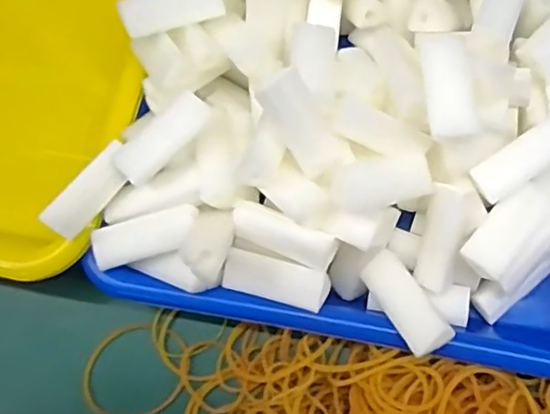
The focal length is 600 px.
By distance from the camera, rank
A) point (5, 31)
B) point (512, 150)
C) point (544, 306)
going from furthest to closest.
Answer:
point (5, 31)
point (544, 306)
point (512, 150)

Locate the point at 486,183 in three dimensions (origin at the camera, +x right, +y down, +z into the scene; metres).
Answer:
(0.092, -0.010, 0.250)

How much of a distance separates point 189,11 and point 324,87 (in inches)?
2.99

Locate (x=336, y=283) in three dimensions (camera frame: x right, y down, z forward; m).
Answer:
(0.030, 0.035, 0.280)

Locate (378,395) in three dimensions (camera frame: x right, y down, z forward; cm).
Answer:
(4.4, 7.6, 25.0)

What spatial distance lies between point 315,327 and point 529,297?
104mm

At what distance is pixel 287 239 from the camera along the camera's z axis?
0.263 m

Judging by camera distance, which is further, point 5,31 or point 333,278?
point 5,31

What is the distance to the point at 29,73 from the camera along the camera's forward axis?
1.672ft

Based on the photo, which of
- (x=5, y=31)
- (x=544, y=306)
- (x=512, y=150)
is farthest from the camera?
(x=5, y=31)

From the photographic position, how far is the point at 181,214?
0.276m

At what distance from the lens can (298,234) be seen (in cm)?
26.0

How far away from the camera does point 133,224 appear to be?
27.8 centimetres

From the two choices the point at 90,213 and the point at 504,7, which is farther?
the point at 90,213

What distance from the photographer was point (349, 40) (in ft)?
0.995

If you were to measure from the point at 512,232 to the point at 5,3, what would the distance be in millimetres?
414

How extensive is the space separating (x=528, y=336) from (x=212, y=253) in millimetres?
148

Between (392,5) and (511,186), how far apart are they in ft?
0.362

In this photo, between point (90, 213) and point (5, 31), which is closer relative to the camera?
point (90, 213)

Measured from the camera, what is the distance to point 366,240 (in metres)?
0.248

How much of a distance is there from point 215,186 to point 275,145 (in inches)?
1.44

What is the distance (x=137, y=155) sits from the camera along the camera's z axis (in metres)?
0.274

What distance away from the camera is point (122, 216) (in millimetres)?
283
